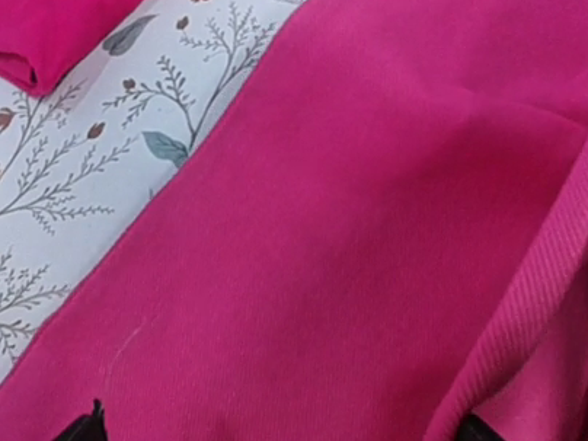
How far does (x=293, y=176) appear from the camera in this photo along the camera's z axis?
0.180 metres

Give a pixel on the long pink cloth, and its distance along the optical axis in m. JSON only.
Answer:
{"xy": [367, 216], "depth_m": 0.172}

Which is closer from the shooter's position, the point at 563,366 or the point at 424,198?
the point at 563,366

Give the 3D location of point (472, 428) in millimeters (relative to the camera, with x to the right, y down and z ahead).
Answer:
(35, 41, 87)

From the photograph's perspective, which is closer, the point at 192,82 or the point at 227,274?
the point at 227,274

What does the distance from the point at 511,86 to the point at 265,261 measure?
0.120m

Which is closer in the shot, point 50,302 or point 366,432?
point 366,432

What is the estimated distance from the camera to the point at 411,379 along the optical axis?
15.2cm

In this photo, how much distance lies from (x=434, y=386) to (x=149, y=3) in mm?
227

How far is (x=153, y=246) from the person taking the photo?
176mm

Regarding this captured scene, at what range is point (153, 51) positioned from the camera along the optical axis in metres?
0.226

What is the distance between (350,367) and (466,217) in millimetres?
65

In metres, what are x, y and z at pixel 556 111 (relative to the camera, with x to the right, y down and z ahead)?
(0.099, -0.040, 0.166)

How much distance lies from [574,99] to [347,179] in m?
0.097

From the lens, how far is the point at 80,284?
17.5 cm

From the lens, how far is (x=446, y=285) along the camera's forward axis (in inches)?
6.34

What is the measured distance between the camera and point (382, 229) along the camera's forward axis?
0.559 feet

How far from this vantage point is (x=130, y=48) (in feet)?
0.754
